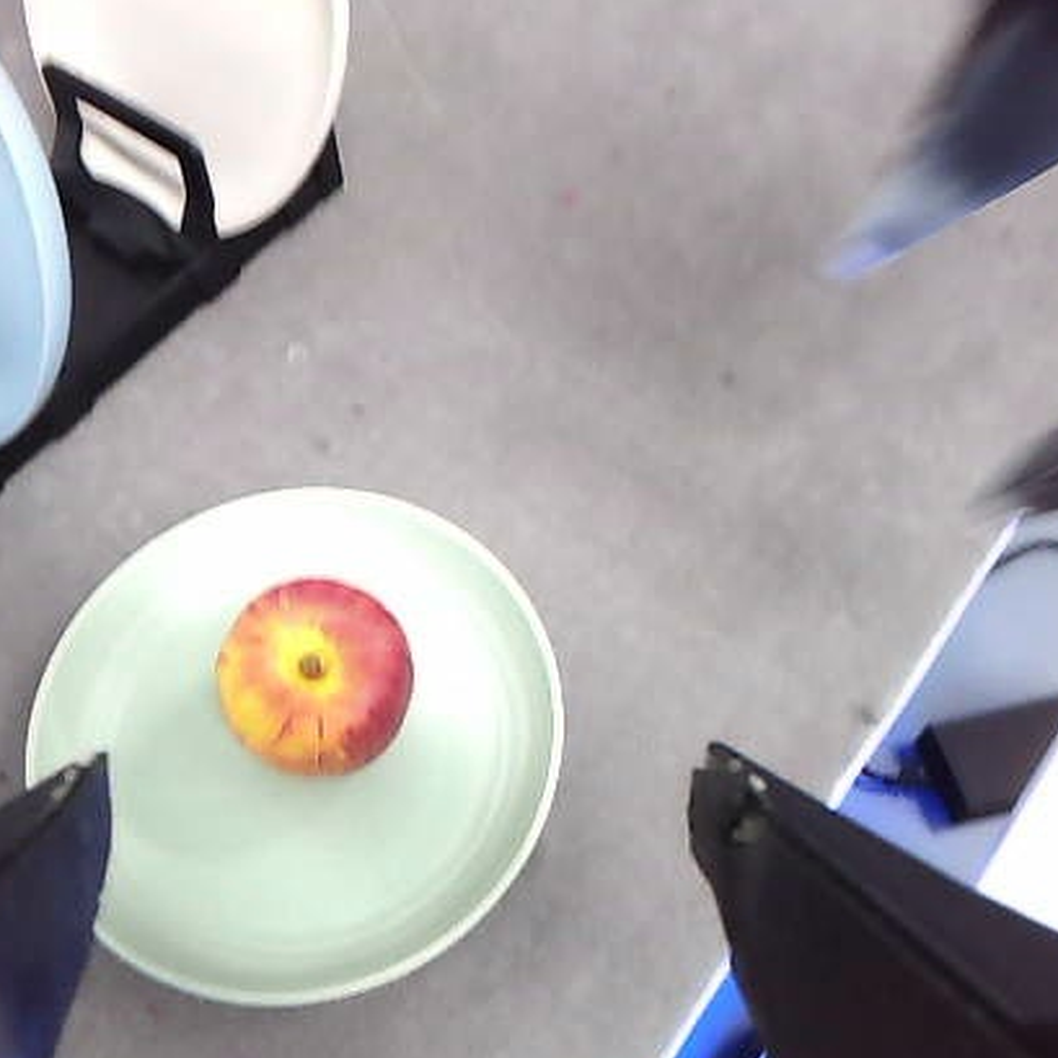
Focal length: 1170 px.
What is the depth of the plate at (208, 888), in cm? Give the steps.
True size ≈ 20.0 cm
Edges: (200, 512), (406, 976)
Size in pixels = sqrt((406 - 200)^2 + (976 - 512)^2) = 508 px
Depth = focal length * true size / size in pixels = 1170 * 20.0 / 508 = 46.1 cm
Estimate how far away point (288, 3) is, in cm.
52.5
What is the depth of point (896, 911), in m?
0.092
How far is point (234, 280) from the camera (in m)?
0.585
